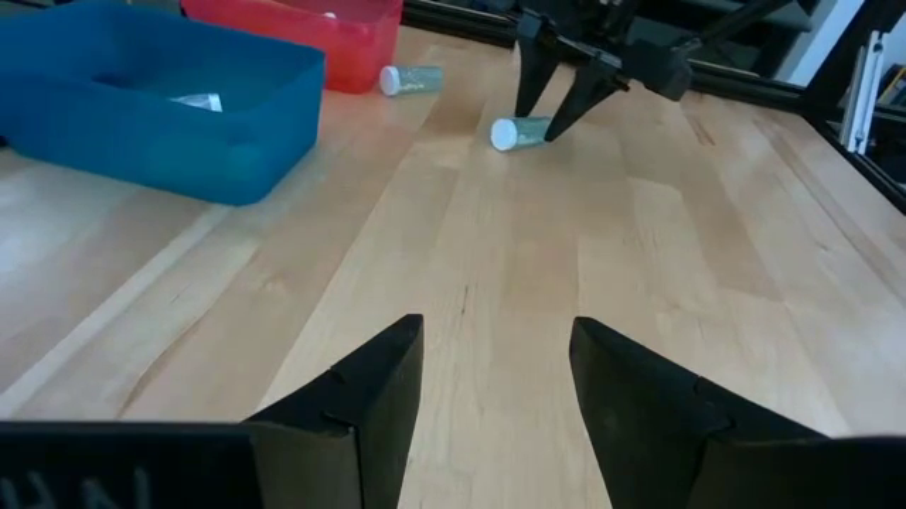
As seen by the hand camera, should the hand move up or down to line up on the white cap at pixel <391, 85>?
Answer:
In the picture, up.
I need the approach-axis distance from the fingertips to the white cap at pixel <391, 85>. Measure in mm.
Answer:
Around 383 mm forward.
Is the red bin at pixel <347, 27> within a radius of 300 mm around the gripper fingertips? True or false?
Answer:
false
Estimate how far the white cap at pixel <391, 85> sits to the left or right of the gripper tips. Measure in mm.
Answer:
Around 76 mm left.
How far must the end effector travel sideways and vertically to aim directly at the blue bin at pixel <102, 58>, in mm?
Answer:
Go 282 mm left and 82 mm up.
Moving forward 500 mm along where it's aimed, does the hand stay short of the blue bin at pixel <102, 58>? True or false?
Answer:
false
